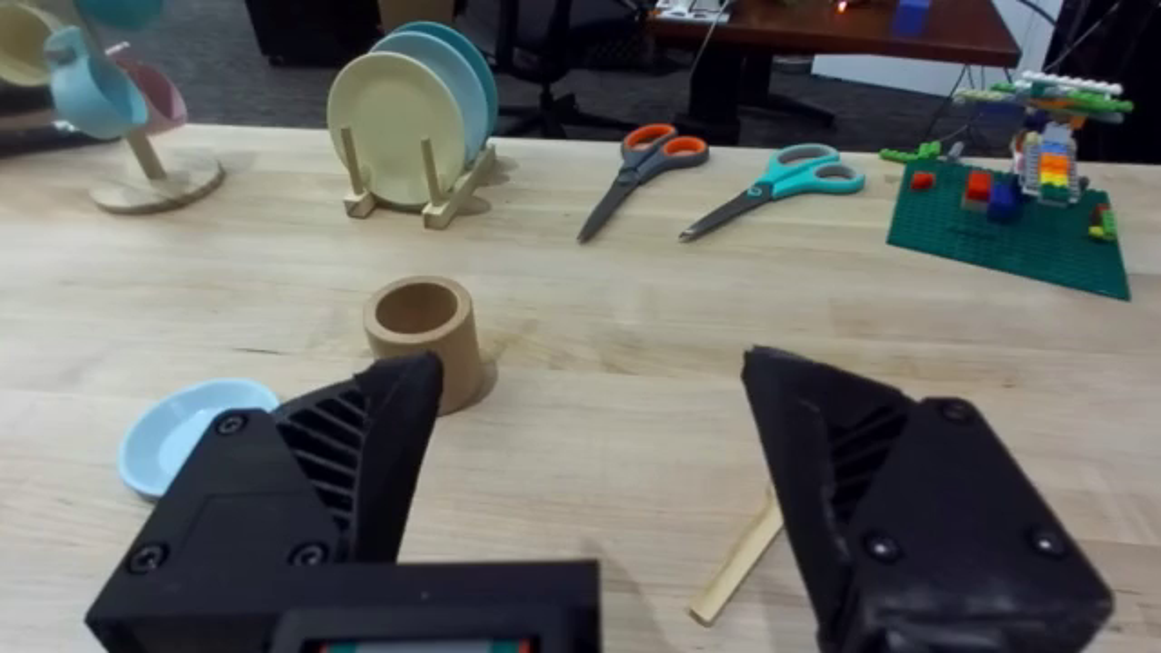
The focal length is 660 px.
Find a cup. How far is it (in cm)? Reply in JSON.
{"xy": [98, 100], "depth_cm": 46.8}
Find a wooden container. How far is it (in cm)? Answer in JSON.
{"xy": [418, 314], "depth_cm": 38.2}
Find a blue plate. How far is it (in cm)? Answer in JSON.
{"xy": [164, 436], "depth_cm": 35.8}
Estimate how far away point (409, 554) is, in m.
0.313
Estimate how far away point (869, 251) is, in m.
0.501
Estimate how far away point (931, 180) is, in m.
0.561
